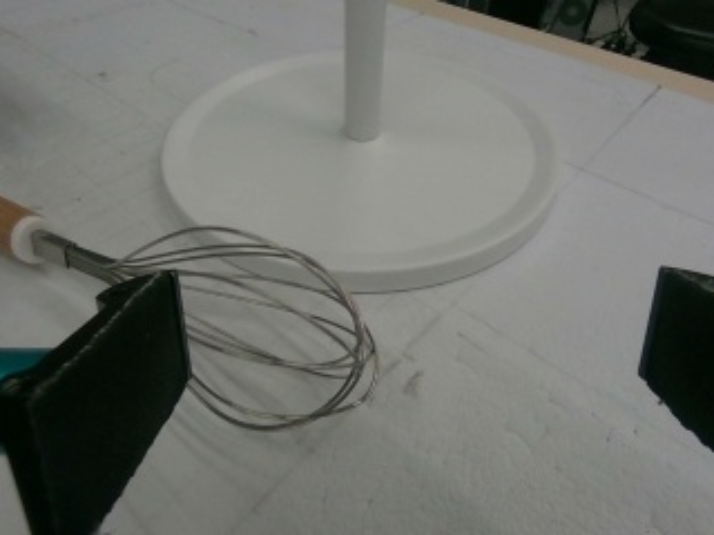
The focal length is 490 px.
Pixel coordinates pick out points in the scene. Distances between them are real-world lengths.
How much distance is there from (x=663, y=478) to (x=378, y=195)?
0.488 feet

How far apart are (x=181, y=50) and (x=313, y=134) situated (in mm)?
175

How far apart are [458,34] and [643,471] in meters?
0.342

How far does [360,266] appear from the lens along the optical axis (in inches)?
7.44

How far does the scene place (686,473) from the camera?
14.4cm

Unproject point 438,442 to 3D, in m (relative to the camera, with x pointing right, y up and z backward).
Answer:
(0.026, -0.055, -0.151)

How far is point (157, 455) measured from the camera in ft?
0.487

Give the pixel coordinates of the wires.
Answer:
(251, 353)

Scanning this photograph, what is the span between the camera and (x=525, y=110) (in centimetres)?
27.4

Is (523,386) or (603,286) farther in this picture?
(603,286)

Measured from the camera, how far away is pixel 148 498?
0.140 meters

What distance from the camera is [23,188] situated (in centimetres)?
24.3

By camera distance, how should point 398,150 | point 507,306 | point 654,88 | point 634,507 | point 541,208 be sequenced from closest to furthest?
point 634,507, point 507,306, point 541,208, point 398,150, point 654,88

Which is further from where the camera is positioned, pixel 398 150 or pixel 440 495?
pixel 398 150

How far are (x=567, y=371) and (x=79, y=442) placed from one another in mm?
154

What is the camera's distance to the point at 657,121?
28.9 cm

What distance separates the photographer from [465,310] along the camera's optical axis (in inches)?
7.40

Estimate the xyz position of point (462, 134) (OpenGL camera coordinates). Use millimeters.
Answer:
(57, 71, -257)
